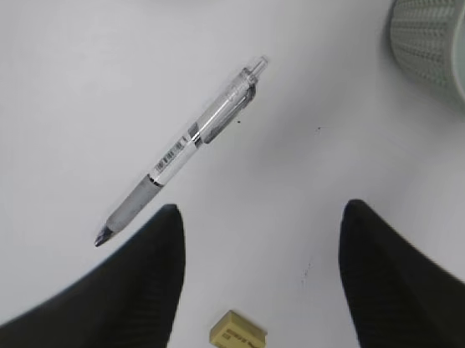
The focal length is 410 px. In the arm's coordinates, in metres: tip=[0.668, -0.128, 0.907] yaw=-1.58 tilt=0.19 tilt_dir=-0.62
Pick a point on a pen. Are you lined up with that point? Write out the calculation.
Pen: pixel (240, 92)
Where the gripper would land: (237, 133)
Gap right in the picture ≈ 0.002 m
Gap up in the picture ≈ 0.026 m
Picture right, in the arm's axes = (cos(yaw), sin(yaw)) = (cos(-1.58), sin(-1.58)) = (-0.009, -1.000)
Picture up, in the arm's axes = (-sin(yaw), cos(yaw)) = (1.000, -0.009)
Move = gap right × picture right + gap up × picture up = 0.002 × (-0.009, -1.000) + 0.026 × (1.000, -0.009) = (0.026, -0.002) m
Goal = tip + move = (0.668, -0.128) + (0.026, -0.002) = (0.694, -0.130) m
Length of the move = √(0.026² + (-0.002)²) = 0.026 m
Lined up (within 0.02 m)? 0.026 ≥ 0.02, so no
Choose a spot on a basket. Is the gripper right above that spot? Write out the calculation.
Basket: pixel (441, 47)
Where the gripper would land: (237, 133)
Gap right in the picture ≈ 0.075 m
Gap up in the picture ≈ 0.052 m
Picture right, in the arm's axes = (cos(yaw), sin(yaw)) = (cos(-1.58), sin(-1.58)) = (-0.009, -1.000)
Picture up, in the arm's axes = (-sin(yaw), cos(yaw)) = (1.000, -0.009)
Move = gap right × picture right + gap up × picture up = 0.075 × (-0.009, -1.000) + 0.052 × (1.000, -0.009) = (0.051, -0.075) m
Goal = tip + move = (0.668, -0.128) + (0.051, -0.075) = (0.719, -0.203) m
Length of the move = √(0.051² + (-0.075)²) = 0.091 m
Lined up (within 0.02 m)? 0.091 ≥ 0.02, so no
